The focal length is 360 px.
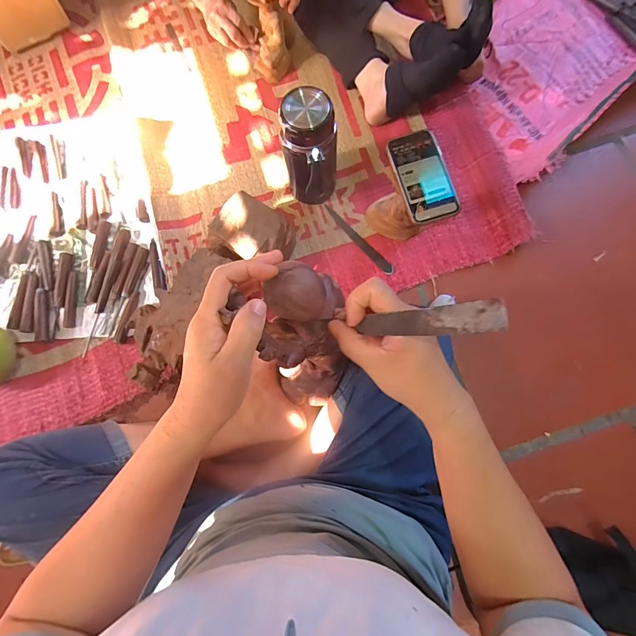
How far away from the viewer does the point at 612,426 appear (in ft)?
2.10

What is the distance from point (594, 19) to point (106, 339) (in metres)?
1.24

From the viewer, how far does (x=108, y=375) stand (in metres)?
0.69

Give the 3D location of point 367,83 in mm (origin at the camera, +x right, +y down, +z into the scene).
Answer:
(101, -484, 750)

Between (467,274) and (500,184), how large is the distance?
189 millimetres

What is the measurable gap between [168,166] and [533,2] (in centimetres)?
87.7

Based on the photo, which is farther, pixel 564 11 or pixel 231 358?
pixel 564 11

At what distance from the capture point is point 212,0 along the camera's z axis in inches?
28.47

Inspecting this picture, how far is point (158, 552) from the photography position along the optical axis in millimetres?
305

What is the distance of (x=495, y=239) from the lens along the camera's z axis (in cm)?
71.1

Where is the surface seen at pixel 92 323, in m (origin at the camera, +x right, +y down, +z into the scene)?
(-0.440, 0.011, 0.708)

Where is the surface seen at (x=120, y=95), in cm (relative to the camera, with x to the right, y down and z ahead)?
(-44.1, -49.7, 81.2)

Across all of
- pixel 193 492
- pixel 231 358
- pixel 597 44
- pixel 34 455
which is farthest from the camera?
pixel 597 44

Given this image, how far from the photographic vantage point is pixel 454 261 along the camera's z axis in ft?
2.33

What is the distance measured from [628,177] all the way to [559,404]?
498 millimetres

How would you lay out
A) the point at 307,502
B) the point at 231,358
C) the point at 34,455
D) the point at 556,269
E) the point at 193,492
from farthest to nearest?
the point at 556,269
the point at 193,492
the point at 34,455
the point at 307,502
the point at 231,358

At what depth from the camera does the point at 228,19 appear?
0.73 m

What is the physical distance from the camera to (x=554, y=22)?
2.601 ft

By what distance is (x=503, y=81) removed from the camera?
0.77 metres

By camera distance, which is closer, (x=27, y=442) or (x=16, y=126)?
(x=27, y=442)

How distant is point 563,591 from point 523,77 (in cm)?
88.9

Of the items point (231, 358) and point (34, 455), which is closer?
point (231, 358)

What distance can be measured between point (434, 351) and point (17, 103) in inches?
41.50
